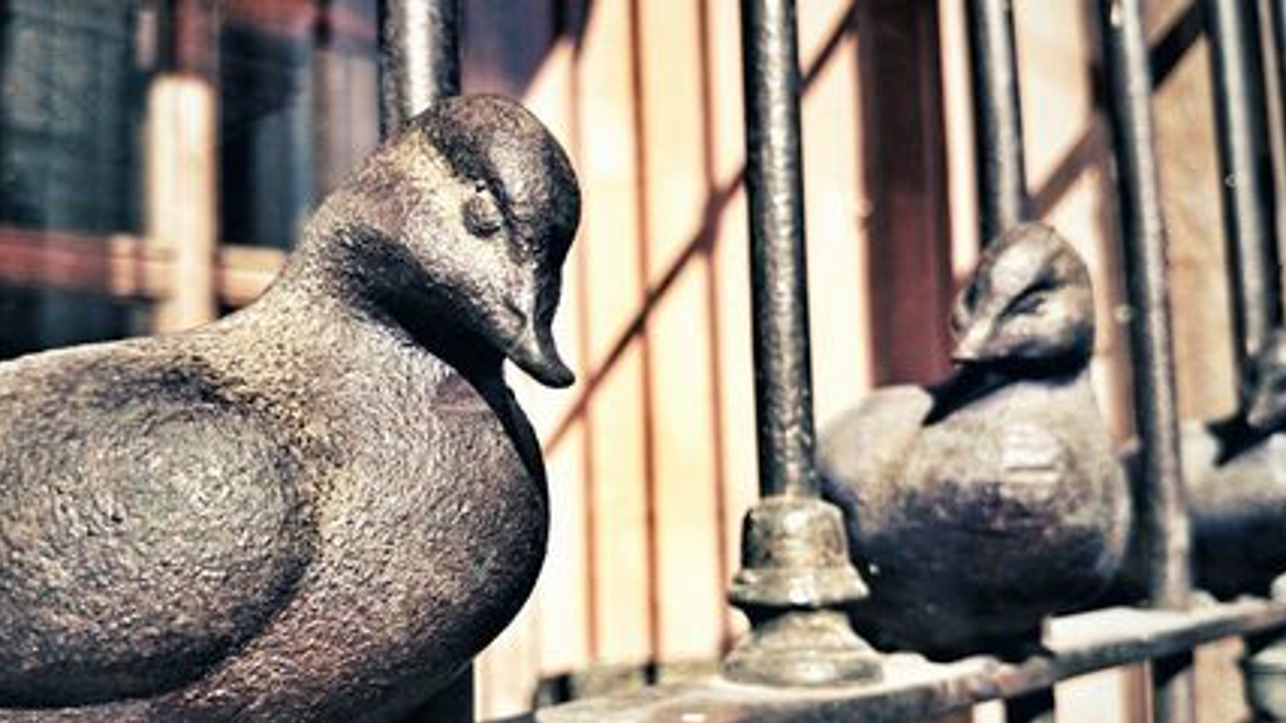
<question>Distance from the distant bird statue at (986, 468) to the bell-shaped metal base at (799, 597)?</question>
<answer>3.0 inches</answer>
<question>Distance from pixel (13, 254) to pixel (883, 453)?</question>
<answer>12.8 inches</answer>
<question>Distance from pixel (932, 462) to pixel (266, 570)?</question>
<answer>9.7 inches</answer>
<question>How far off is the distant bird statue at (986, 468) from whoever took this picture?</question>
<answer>19.4 inches</answer>
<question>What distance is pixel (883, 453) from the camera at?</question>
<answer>20.8 inches</answer>
